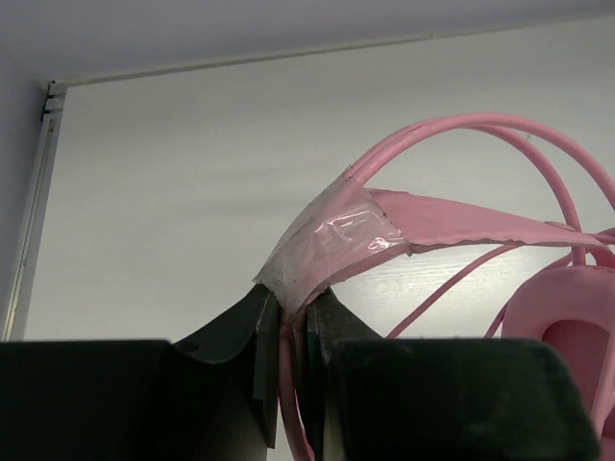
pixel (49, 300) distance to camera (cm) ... 44.6
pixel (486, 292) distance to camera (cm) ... 41.9
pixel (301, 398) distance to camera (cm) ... 10.9
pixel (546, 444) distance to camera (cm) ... 2.8
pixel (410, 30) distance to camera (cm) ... 55.7
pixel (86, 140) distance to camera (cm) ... 52.8
